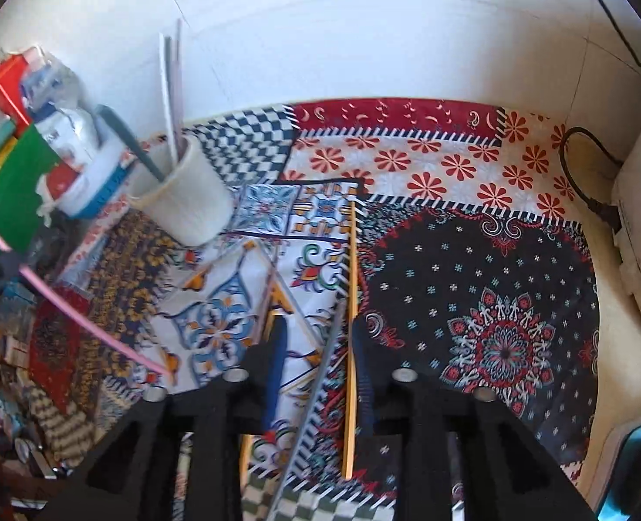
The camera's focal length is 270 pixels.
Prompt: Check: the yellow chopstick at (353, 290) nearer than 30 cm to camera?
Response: Yes

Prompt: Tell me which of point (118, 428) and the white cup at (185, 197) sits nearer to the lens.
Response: point (118, 428)

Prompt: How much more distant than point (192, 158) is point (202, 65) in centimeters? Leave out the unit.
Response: 4.2

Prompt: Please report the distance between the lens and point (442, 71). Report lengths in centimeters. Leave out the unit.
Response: 20.7

